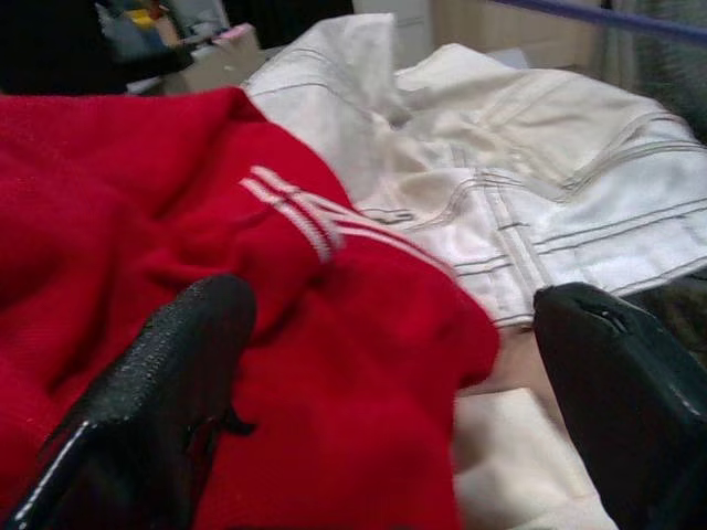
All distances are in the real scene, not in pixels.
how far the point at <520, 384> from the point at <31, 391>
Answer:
Somewhere around 6in.
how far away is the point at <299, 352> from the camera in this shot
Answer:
That's 5in.
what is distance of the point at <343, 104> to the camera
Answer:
13in or so.
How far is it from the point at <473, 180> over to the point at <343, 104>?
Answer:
5in or so.
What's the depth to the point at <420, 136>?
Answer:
About 14in from the camera.
